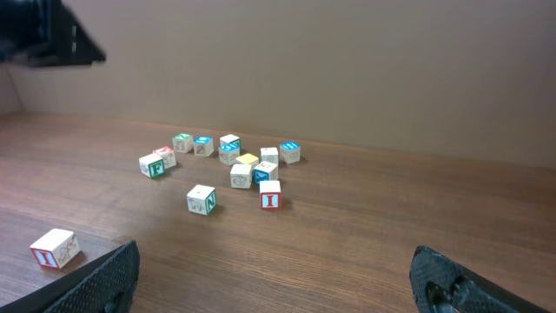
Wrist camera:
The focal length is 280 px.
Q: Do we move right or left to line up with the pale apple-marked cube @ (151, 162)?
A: Left
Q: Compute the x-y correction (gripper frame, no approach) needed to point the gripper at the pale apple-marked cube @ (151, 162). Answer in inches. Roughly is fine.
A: Left: 9 in, down: 6 in
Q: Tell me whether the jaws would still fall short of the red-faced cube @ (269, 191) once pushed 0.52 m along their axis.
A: No
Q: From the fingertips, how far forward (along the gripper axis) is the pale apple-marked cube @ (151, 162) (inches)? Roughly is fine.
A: 14 in
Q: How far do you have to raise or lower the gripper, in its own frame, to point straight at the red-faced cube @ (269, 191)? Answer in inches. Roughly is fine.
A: Down: 6 in
